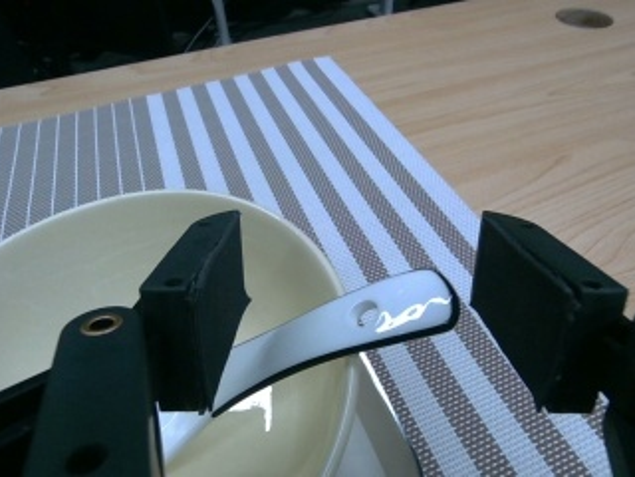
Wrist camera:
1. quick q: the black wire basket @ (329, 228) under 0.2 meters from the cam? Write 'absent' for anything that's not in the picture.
absent
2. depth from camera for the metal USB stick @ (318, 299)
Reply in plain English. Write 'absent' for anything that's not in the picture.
absent
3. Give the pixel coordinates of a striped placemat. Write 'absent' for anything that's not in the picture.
(233, 128)
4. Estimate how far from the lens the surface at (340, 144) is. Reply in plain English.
0.276 meters.
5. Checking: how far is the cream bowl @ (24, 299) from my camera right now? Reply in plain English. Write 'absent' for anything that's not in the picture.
About 0.137 meters from the camera.
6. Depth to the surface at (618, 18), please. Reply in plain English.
I'd estimate 0.387 meters.
